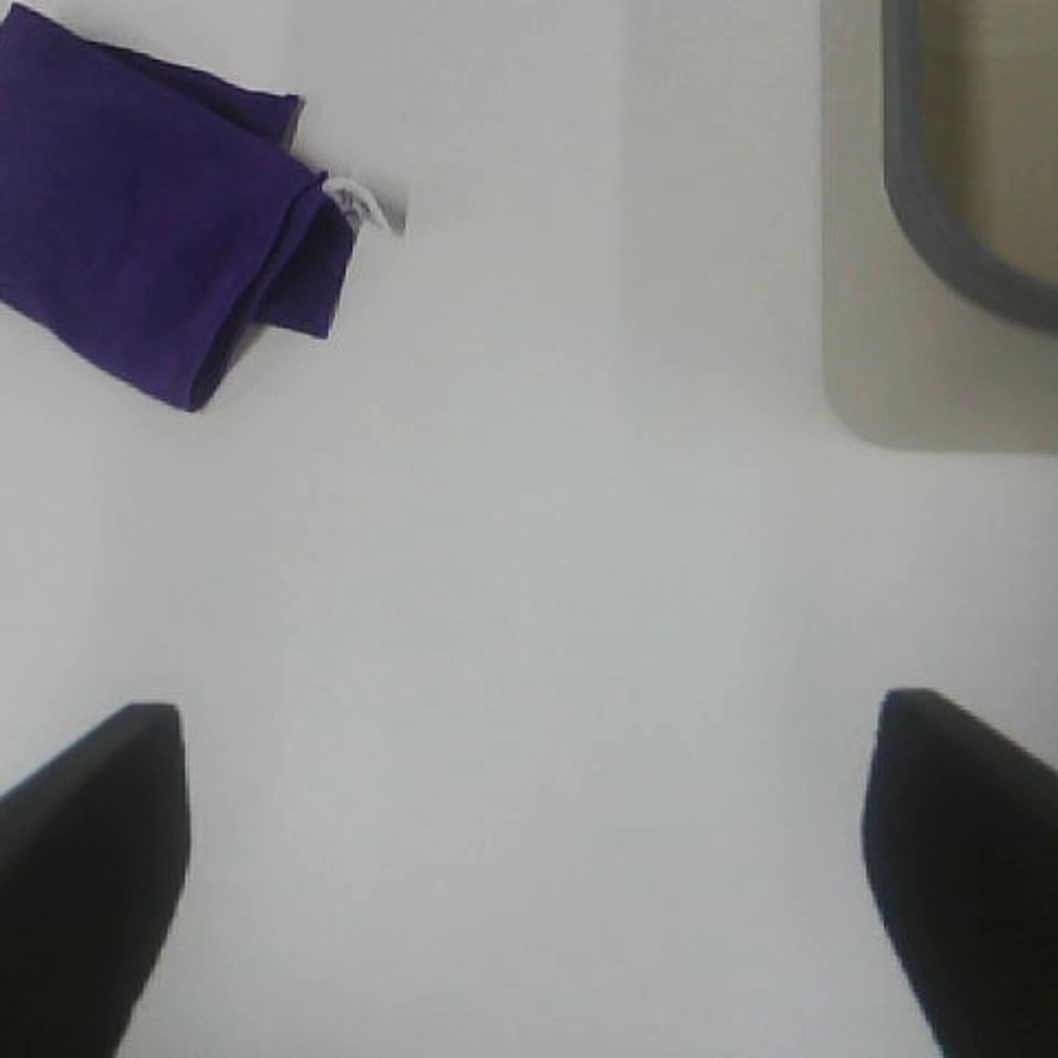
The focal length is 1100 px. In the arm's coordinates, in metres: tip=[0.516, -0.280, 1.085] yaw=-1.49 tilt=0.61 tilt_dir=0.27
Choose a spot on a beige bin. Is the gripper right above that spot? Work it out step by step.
Beige bin: pixel (962, 408)
Where the gripper would land: (604, 763)
Offset right in the picture ≈ 0.124 m
Offset up in the picture ≈ 0.117 m
Picture right, in the arm's axes = (cos(yaw), sin(yaw)) = (cos(-1.49), sin(-1.49)) = (0.081, -0.997)
Picture up, in the arm's axes = (-sin(yaw), cos(yaw)) = (0.997, 0.081)
Move = offset right × picture right + offset up × picture up = 0.124 × (0.081, -0.997) + 0.117 × (0.997, 0.081) = (0.127, -0.114) m
New position = tip + move = (0.516, -0.280) + (0.127, -0.114) = (0.643, -0.394) m
Distance to move = √(0.127² + (-0.114)²) = 0.171 m
Lined up (within 0.02 m)? 0.171 ≥ 0.02, so no
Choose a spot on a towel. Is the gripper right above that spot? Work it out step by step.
Towel: pixel (113, 212)
Where the gripper would land: (604, 763)
Offset right in the picture ≈ -0.213 m
Offset up in the picture ≈ 0.238 m
Picture right, in the arm's axes = (cos(yaw), sin(yaw)) = (cos(-1.49), sin(-1.49)) = (0.081, -0.997)
Picture up, in the arm's axes = (-sin(yaw), cos(yaw)) = (0.997, 0.081)
Move = offset right × picture right + offset up × picture up = -0.213 × (0.081, -0.997) + 0.238 × (0.997, 0.081) = (0.220, 0.232) m
New position = tip + move = (0.516, -0.280) + (0.220, 0.232) = (0.736, -0.048) m
Distance to move = √(0.220² + 0.232²) = 0.320 m
Lined up (within 0.02 m)? 0.320 ≥ 0.02, so no
